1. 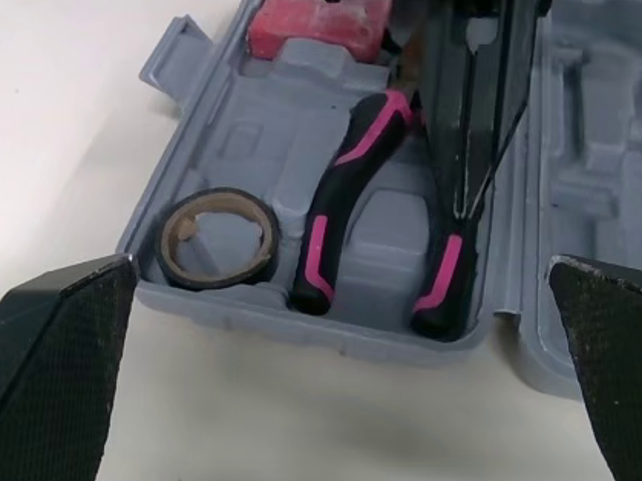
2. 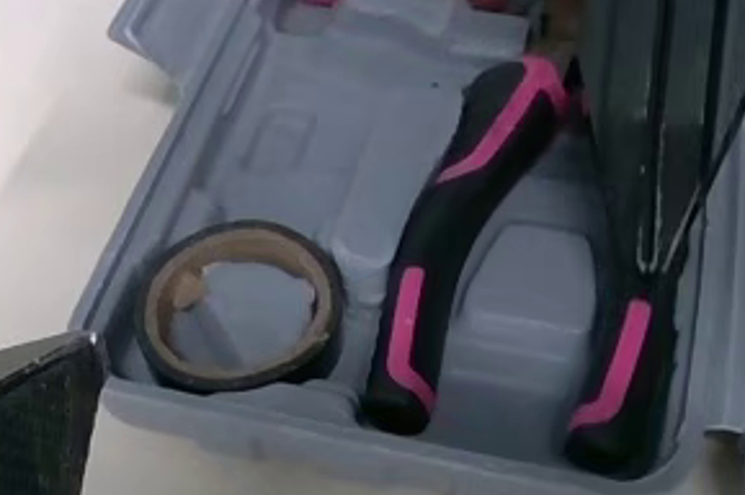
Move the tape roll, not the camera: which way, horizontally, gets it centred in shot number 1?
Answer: right
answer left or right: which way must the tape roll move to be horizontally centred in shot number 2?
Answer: right
